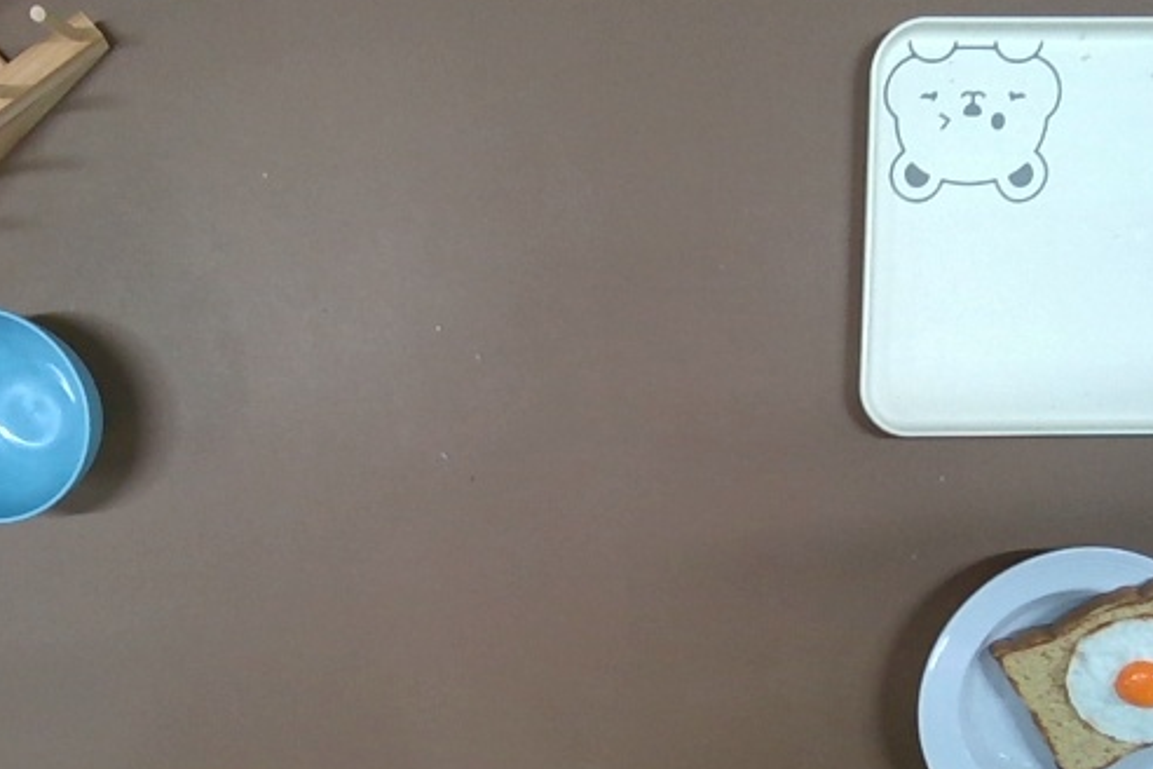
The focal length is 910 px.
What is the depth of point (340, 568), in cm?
62.9
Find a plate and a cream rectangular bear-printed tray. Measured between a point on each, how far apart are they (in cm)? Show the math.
Plate: pixel (990, 760), depth ≈ 63.9 cm
Cream rectangular bear-printed tray: pixel (1100, 195), depth ≈ 59.9 cm
Gap across the image ≈ 39.1 cm
Depth gap = 63.9 - 59.9 = 4.0 cm
Straight-line distance = sqrt(gap across the image^2 + depth gap^2) = sqrt(39.1^2 + 4.0^2) = 39.3 cm
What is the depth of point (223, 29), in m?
0.576
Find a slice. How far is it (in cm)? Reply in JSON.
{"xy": [1036, 659], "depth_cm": 59.3}
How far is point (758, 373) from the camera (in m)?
0.615
